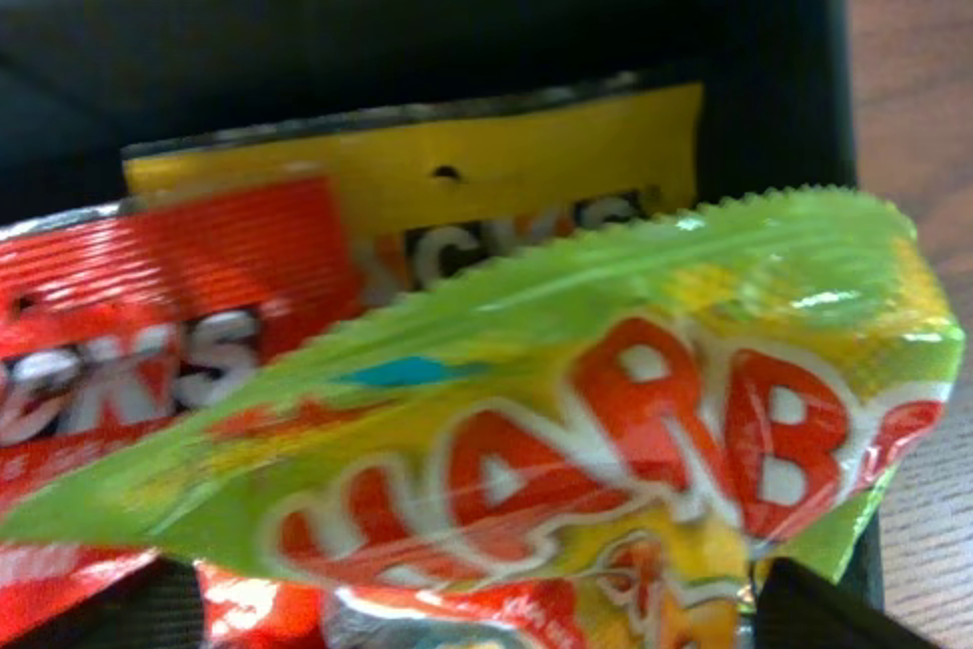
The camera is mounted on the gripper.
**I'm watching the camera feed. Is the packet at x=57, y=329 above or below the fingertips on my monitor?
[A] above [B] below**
A

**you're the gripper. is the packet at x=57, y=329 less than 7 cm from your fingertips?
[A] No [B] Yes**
A

